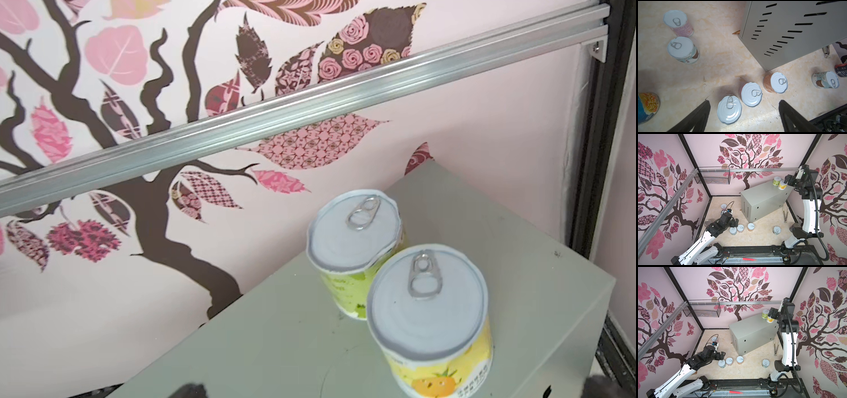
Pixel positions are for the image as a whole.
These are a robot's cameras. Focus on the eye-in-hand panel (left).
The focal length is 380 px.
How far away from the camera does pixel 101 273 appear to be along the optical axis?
2.170 ft

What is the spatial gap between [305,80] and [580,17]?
12.26 inches

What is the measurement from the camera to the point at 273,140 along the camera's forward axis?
0.512m

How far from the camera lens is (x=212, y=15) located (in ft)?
1.330

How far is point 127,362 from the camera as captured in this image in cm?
80.7

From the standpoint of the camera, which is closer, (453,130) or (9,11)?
(9,11)

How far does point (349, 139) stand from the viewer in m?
0.508

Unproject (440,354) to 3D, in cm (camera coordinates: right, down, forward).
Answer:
(6.8, 7.9, 20.4)

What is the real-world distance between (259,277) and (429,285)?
48.3cm

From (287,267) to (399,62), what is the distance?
23.5cm

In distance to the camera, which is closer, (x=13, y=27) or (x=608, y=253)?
(x=13, y=27)

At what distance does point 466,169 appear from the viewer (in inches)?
21.35

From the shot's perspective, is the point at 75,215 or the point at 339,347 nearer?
the point at 339,347

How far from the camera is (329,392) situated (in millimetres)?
280

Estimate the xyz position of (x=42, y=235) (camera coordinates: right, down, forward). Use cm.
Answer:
(-36.2, 4.5, 61.0)

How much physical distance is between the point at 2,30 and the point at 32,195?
0.169 metres

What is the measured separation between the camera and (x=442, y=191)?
1.197ft
